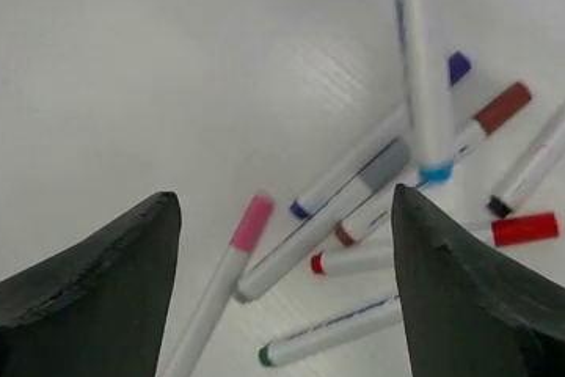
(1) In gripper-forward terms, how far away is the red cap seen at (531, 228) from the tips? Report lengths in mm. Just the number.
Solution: 68
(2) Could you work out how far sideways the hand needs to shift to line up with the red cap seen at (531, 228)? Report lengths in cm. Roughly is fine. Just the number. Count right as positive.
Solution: 11
